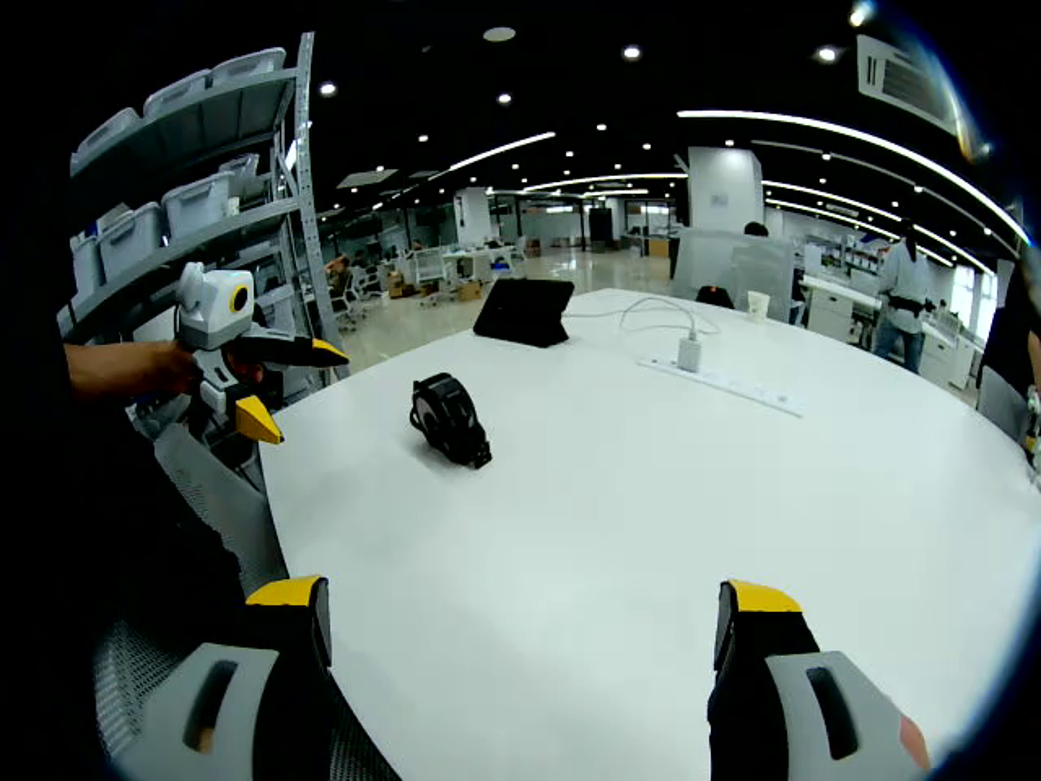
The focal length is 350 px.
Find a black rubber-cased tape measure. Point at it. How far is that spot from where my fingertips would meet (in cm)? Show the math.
Where the fingertips would meet: at (535, 571), depth ≈ 12.5 cm
Black rubber-cased tape measure: at (443, 407), depth ≈ 34.6 cm
Forward = object depth - fingertip depth = 34.6 - 12.5 = 22.1 cm
Right of the fingertips ≈ -8.8 cm
Down from the fingertips ≈ -6.8 cm
Total distance = √(forward² + right² + down²) = √(22.1² + (-8.8)² + (-6.8)²) = 24.7 cm
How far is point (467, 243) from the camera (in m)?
5.050
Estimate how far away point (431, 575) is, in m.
0.246
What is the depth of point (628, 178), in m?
4.586
